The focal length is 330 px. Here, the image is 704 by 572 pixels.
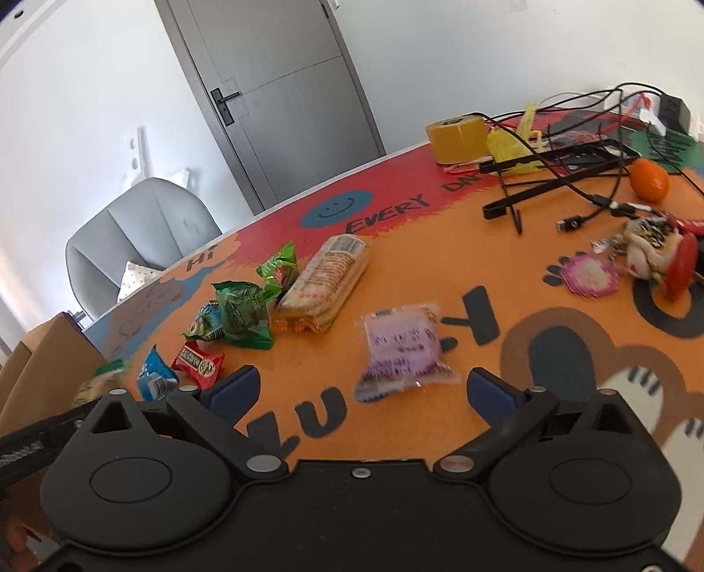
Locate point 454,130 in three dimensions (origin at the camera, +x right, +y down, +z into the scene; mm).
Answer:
(115, -199, 364)

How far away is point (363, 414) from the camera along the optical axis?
0.548 feet

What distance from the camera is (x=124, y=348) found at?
328 mm

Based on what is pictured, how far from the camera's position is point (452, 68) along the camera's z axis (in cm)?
83.9

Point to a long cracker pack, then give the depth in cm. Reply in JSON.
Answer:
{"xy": [326, 282], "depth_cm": 23.1}

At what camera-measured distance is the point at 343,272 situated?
243mm

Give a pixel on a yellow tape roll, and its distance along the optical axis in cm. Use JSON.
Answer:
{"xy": [458, 136], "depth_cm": 36.5}

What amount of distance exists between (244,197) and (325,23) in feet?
3.742

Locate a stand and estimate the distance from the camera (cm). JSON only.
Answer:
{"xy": [541, 192], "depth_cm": 26.2}

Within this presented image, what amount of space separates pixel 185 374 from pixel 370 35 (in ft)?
5.143

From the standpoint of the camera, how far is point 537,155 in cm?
26.7

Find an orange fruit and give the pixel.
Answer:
[649, 181]

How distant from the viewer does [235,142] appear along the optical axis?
5.266ft

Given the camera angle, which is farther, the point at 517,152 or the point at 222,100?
the point at 222,100

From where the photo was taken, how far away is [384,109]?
153.5 cm

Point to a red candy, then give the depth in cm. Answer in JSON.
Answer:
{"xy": [200, 360], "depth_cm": 22.3}

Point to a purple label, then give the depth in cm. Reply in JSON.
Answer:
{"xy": [403, 348], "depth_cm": 16.3}

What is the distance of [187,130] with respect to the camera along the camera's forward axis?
1473 millimetres

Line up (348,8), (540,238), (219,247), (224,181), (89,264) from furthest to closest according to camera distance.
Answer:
(224,181) → (348,8) → (89,264) → (219,247) → (540,238)

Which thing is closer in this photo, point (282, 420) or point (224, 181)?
point (282, 420)

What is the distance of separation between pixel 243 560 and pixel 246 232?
46.8cm

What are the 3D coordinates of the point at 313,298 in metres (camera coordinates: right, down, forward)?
(-0.033, 0.005, 0.224)

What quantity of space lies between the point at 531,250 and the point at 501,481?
0.678ft
